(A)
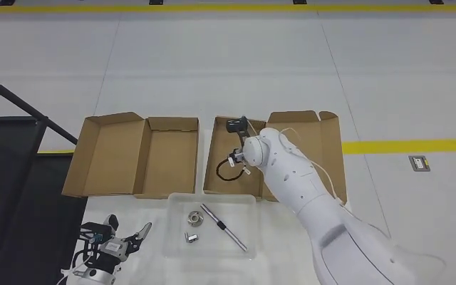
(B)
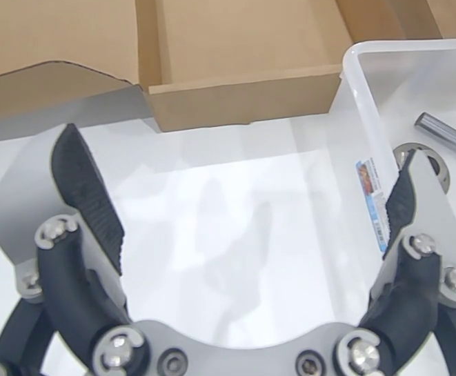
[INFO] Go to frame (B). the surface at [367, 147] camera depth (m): 0.201
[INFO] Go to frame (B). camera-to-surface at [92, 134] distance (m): 0.277
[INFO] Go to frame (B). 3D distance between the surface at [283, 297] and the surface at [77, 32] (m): 0.252
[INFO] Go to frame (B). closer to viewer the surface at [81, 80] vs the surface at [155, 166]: surface at [81, 80]
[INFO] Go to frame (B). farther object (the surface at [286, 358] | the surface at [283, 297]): surface at [283, 297]
